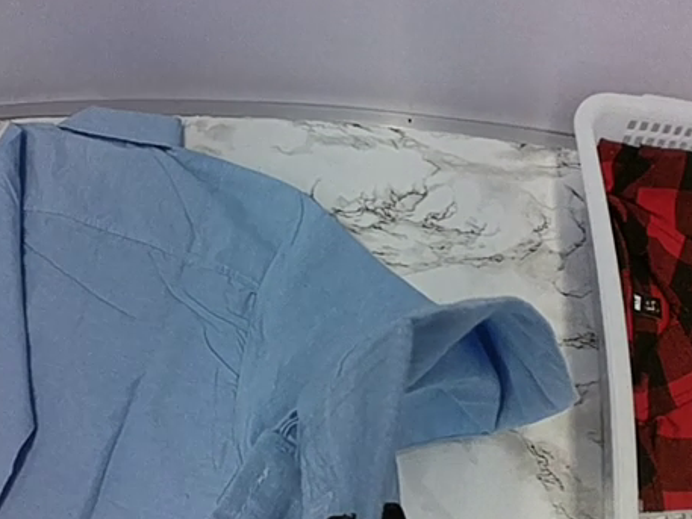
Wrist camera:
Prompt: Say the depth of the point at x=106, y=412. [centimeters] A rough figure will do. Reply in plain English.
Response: The point at x=106, y=412 appears at a camera distance of 35 centimeters.

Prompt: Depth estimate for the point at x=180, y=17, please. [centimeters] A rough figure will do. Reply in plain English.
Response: The point at x=180, y=17 has a depth from the camera of 40 centimeters.

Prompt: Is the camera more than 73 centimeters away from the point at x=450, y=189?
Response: No.

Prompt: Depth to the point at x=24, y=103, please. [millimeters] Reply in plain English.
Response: Looking through the camera, the point at x=24, y=103 is about 526 millimeters away.

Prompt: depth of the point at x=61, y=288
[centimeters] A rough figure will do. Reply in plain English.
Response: Measured from the camera, the point at x=61, y=288 is 40 centimeters away.

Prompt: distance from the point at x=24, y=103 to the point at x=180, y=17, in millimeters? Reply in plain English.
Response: The Euclidean distance from the point at x=24, y=103 to the point at x=180, y=17 measures 271 millimeters.

